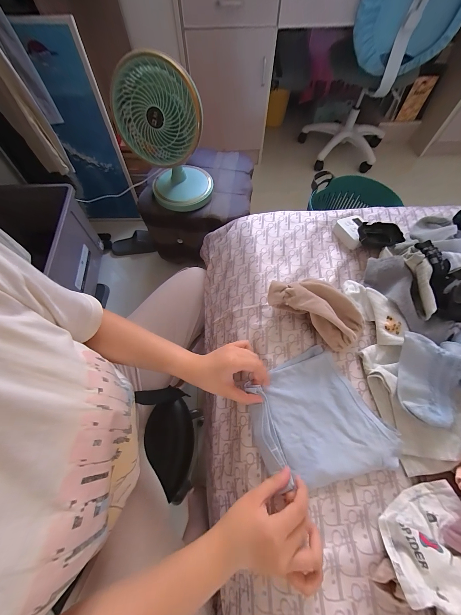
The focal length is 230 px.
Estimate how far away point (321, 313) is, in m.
0.378
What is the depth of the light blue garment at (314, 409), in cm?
35.8
